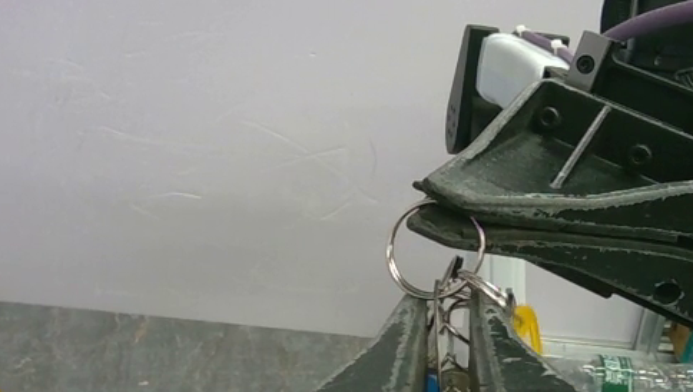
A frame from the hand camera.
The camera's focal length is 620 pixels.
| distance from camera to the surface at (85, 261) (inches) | 36.5 |
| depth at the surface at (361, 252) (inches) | 33.6 |
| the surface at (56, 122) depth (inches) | 34.3 |
